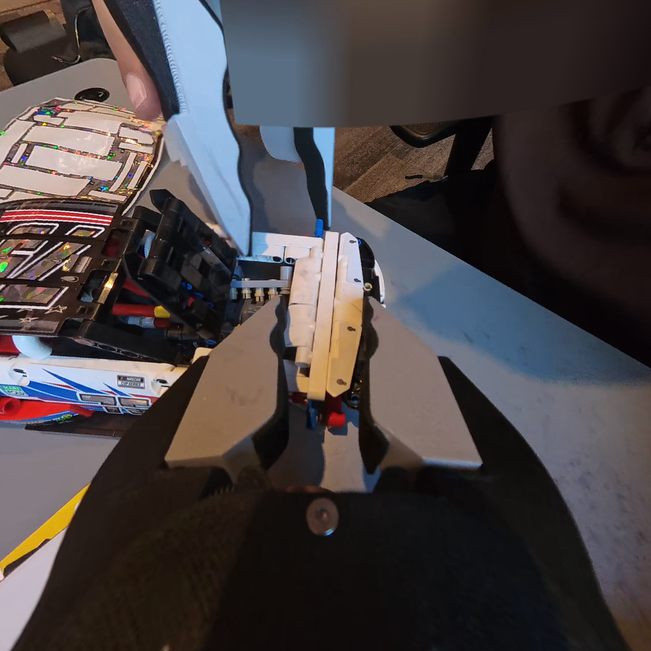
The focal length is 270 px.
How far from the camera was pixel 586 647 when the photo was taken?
0.124 feet

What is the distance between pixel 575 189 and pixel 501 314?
0.100 meters

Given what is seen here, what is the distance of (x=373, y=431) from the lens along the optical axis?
0.231 ft

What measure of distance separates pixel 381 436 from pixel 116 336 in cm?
11.5

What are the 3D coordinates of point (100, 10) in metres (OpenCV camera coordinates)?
(-0.092, -0.129, 0.112)

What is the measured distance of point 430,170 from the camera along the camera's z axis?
1313 mm

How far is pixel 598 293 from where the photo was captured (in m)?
0.191

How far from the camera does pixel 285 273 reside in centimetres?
15.9

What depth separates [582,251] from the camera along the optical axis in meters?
0.192

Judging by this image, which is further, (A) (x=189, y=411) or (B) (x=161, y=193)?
(B) (x=161, y=193)

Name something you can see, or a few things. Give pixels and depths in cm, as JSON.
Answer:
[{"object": "sticker sheet", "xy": [70, 151], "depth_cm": 24.9}, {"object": "grey table", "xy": [493, 352], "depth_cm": 18.6}, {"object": "white front-end assembly", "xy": [331, 317], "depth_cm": 13.9}, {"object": "Lego car", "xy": [105, 282], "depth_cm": 12.0}]

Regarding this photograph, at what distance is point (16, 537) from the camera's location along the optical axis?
0.133 m

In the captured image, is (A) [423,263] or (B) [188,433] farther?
(A) [423,263]

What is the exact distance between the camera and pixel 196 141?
0.117m

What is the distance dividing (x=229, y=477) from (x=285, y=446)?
1.8 centimetres

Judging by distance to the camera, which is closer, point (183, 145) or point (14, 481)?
point (183, 145)

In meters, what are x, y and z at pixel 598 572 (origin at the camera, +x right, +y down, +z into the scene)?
(0.135, 0.122, 0.135)

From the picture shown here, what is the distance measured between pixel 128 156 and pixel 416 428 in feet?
1.071
